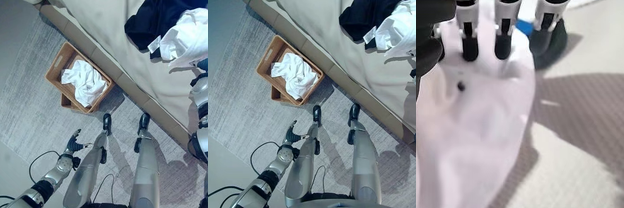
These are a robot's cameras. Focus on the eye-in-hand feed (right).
Q: How far from the camera would you say the spot at (446,13) is, in centimeters?
A: Approx. 6.0 centimeters
Q: How far does the spot at (509,3) lie from the point of view of this shot, in centimeters?
A: Approx. 15.6 centimeters
Q: Does the camera see the spot at (431,8) at a greater distance than the spot at (585,206)?
A: No
Q: Let me know whether the spot at (468,20) is farther from the camera than 8.1 centimeters.
A: Yes
Q: Depth of the spot at (552,194) from the viewer, in centimeters?
A: Approx. 14.4 centimeters
